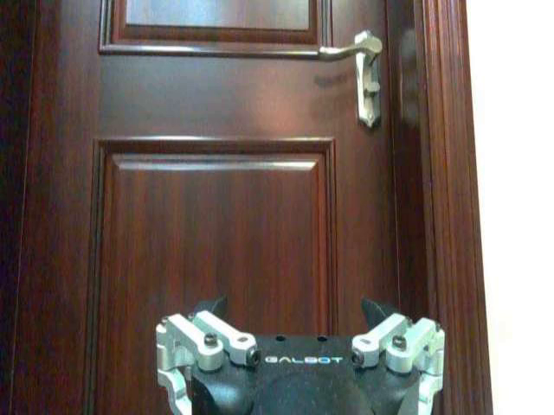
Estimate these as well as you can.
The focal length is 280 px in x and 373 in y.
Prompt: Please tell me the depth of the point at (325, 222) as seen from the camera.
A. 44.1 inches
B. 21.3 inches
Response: B. 21.3 inches

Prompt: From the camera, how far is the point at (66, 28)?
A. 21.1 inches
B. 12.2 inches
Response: A. 21.1 inches

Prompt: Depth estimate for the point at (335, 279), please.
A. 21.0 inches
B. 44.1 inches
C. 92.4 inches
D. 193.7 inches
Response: A. 21.0 inches

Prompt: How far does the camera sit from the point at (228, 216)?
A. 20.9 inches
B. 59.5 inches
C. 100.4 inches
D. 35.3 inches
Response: A. 20.9 inches

